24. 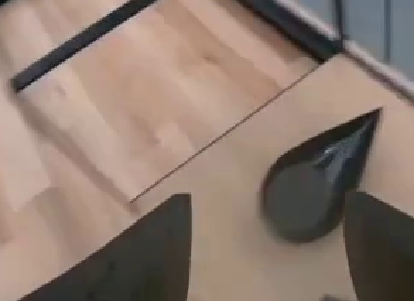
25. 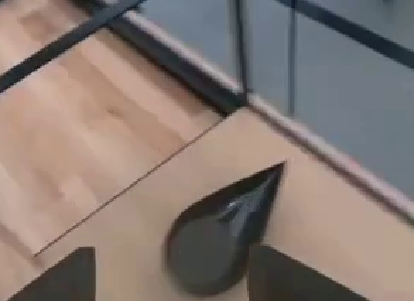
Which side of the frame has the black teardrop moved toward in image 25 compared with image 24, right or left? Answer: left
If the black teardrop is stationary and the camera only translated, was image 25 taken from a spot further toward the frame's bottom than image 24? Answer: no
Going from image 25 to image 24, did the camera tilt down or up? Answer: down
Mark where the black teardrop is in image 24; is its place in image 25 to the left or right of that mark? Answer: left
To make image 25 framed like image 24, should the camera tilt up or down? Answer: down
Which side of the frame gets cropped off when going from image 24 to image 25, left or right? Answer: left
